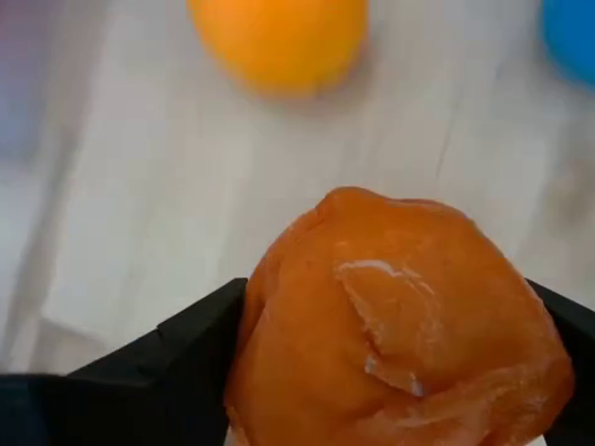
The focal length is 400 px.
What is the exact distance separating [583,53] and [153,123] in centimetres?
18.3

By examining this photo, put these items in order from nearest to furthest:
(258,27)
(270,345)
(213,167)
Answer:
(270,345), (258,27), (213,167)

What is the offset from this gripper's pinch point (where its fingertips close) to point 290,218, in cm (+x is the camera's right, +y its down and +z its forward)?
(-2.1, -2.2, 6.8)

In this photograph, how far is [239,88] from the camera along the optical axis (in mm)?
178

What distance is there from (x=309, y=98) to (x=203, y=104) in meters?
0.047

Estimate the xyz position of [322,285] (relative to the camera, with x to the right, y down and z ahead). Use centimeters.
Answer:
(0.5, 1.1, 7.2)

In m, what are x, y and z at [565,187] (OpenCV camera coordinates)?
(0.111, -0.015, 0.156)

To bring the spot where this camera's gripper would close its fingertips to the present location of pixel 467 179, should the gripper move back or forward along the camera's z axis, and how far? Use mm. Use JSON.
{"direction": "forward", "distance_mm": 55}

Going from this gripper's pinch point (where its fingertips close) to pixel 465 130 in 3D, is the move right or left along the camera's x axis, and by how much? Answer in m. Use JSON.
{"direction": "right", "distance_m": 0.051}

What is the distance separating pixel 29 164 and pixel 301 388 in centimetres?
18.6

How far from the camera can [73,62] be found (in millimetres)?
190

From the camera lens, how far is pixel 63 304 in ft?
0.637

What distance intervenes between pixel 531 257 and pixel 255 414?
0.453ft

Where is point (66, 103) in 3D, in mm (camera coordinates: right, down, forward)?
(-105, -55, 191)

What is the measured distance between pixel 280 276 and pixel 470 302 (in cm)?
3.5

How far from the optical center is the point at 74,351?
0.637ft

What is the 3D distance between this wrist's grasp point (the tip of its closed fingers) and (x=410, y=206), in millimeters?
34

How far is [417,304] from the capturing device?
0.067m

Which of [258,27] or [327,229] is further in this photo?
[258,27]

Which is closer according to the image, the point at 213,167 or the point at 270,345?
the point at 270,345

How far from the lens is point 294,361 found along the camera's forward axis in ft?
0.229

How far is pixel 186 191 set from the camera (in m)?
0.183

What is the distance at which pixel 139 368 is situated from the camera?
6.3 cm

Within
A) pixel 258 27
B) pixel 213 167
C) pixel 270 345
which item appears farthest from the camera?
pixel 213 167

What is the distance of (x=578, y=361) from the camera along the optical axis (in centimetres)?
6.6

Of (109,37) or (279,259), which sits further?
(109,37)

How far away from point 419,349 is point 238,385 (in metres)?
0.035
